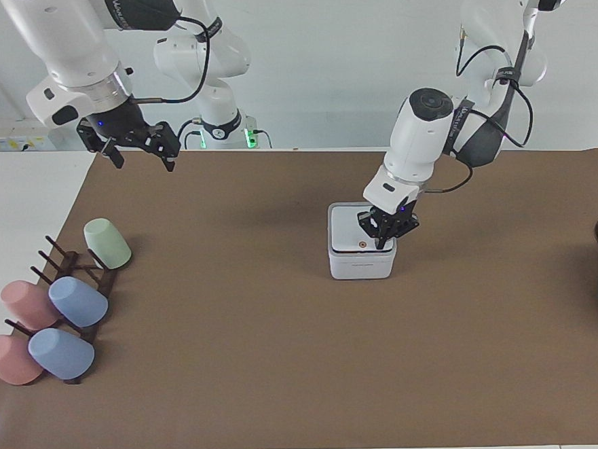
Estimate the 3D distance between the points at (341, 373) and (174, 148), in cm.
54.2
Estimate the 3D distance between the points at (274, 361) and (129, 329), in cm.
33.2
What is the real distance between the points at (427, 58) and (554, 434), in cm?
141.6
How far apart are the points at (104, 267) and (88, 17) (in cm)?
63.0
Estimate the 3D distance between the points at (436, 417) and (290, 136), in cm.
151.8
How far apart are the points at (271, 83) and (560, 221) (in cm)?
125.9
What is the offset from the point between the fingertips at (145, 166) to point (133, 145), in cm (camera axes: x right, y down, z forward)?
1.9, -2.2, -7.8
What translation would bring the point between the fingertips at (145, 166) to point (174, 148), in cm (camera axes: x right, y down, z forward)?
7.0, -2.3, -4.5
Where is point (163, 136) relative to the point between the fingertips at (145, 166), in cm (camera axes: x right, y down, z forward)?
7.1, -3.3, -8.7
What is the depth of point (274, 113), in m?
1.894
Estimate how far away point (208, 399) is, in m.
0.830
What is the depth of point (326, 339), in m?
0.906
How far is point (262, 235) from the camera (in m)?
1.067
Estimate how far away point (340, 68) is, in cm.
172.5
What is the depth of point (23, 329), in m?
0.855
